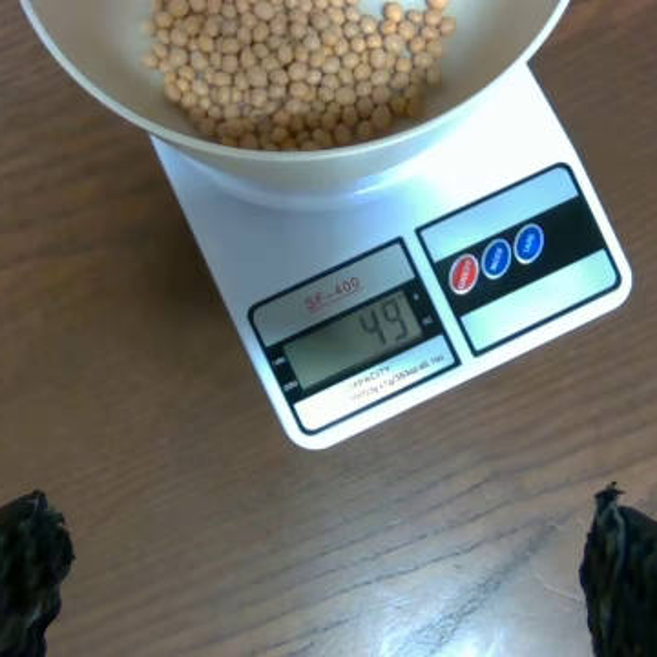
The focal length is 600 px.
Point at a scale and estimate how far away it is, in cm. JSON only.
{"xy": [400, 280], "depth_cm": 23.2}
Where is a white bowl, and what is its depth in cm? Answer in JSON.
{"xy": [88, 28], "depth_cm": 19.2}
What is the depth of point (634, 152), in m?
0.258
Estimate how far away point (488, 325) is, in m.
0.233
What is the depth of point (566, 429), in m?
0.243
